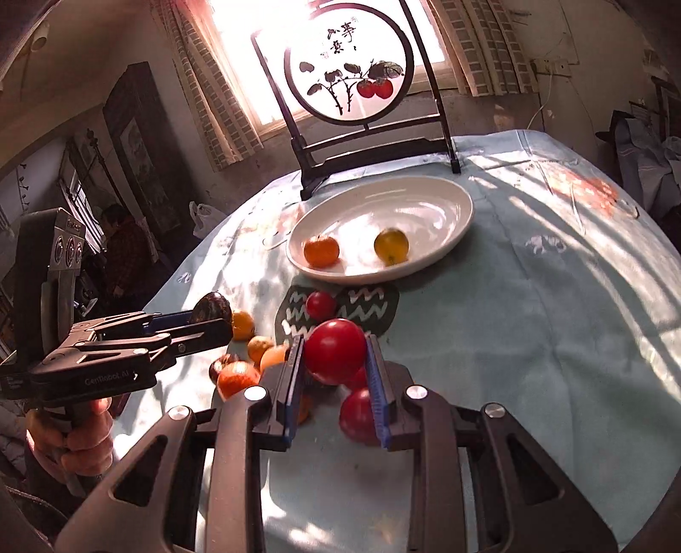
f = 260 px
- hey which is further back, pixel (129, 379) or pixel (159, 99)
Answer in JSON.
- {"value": "pixel (159, 99)"}
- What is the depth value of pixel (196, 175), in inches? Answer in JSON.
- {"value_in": 58.7}
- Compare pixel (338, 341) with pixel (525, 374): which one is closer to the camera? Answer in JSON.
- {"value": "pixel (338, 341)"}
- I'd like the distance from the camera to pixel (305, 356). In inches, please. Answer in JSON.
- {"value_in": 4.4}
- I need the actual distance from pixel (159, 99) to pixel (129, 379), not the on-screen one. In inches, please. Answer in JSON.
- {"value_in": 75.9}
